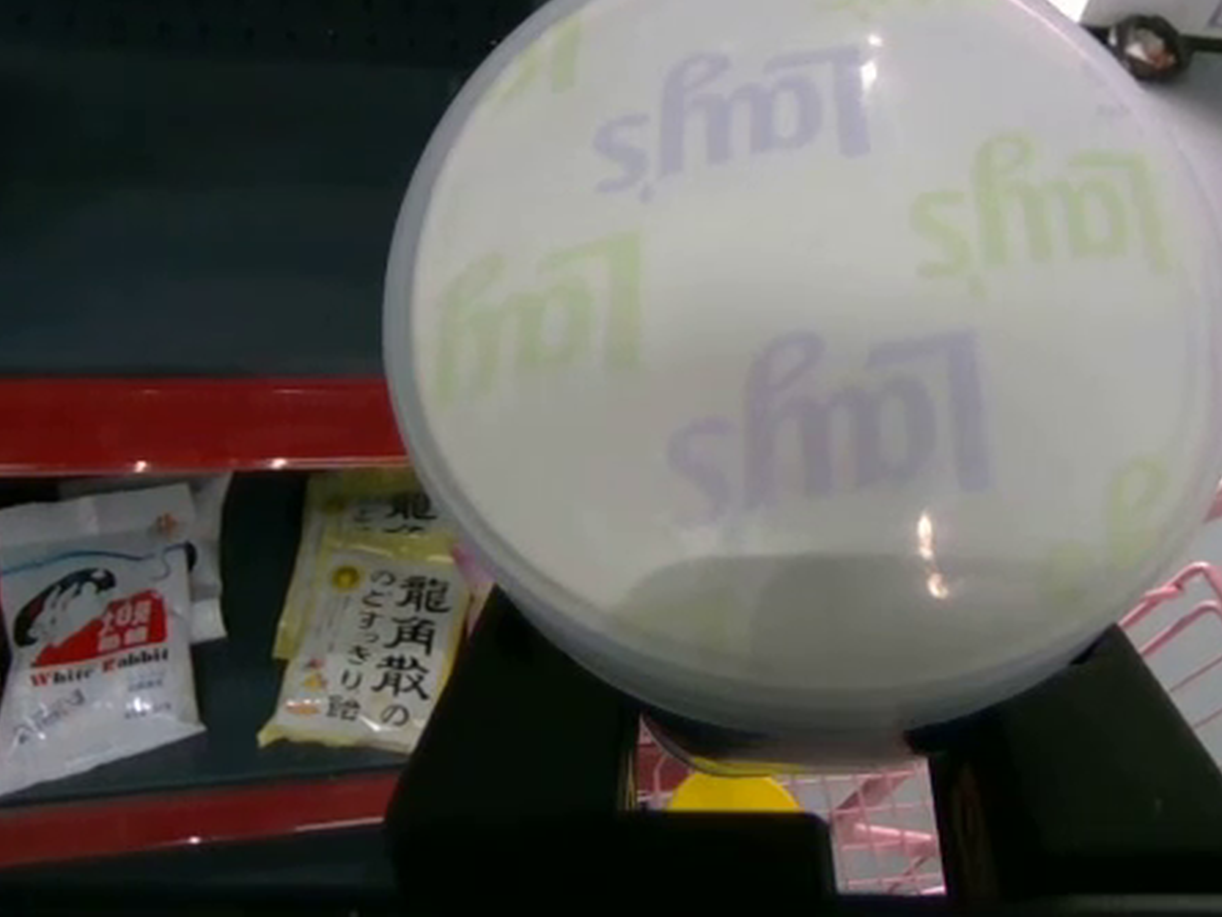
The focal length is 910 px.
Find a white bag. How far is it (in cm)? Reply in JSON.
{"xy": [94, 550], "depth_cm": 70.7}
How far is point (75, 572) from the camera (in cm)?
69.5
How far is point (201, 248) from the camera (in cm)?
42.1
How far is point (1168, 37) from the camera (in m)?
3.162
